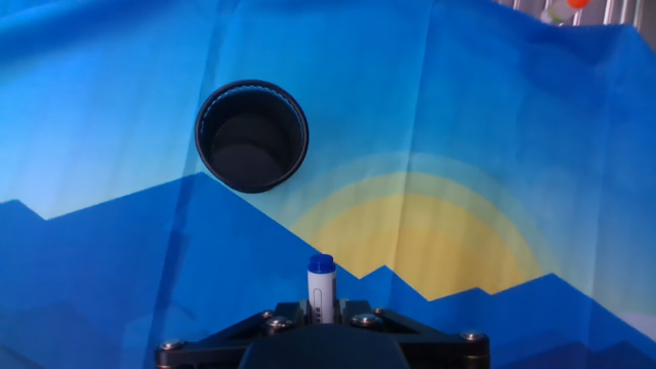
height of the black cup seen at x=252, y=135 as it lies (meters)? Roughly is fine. 0.09
